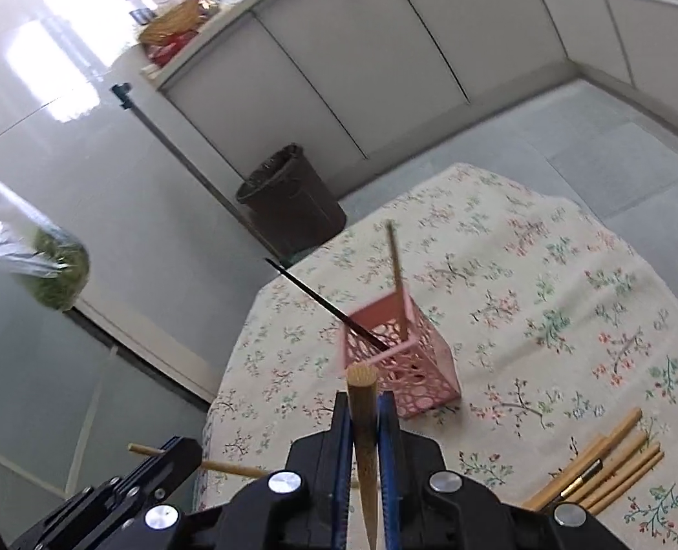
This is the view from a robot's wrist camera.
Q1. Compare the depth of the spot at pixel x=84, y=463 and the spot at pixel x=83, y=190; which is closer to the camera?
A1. spot at pixel x=84, y=463

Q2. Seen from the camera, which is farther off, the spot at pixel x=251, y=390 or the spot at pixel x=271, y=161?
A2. spot at pixel x=271, y=161

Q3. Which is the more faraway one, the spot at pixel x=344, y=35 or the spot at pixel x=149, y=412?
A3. spot at pixel x=344, y=35

